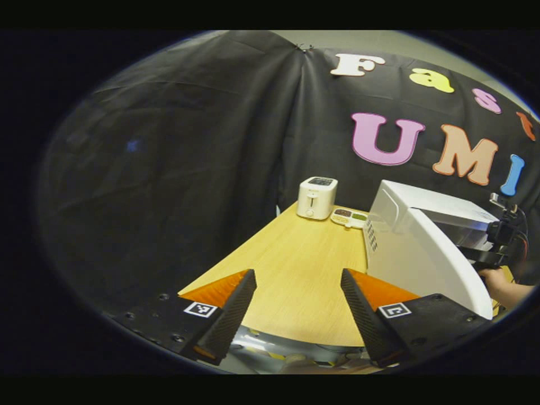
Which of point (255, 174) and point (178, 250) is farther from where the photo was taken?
point (255, 174)

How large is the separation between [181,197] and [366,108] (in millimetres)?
829

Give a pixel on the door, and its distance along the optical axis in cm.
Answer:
(424, 264), 16.2 cm

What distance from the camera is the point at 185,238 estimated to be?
586 millimetres

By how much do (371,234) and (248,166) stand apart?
0.550 meters

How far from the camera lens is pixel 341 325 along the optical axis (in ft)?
0.770

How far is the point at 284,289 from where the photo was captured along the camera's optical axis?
333mm

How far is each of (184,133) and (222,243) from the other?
51.1 centimetres

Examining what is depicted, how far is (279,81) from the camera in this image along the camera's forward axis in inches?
25.27

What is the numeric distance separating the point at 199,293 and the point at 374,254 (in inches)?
16.66

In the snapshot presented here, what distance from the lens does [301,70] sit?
66.7 centimetres

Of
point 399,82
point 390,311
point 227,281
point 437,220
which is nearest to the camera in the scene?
point 390,311

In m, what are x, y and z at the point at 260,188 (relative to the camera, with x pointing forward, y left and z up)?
(0.827, 0.044, 0.075)

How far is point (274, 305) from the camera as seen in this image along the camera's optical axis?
0.953 feet

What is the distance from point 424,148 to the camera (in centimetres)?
51.7

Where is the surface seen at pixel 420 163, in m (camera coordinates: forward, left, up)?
(0.548, -0.627, 0.199)

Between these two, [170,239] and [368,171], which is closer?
[170,239]

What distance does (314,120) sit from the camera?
29.39 inches
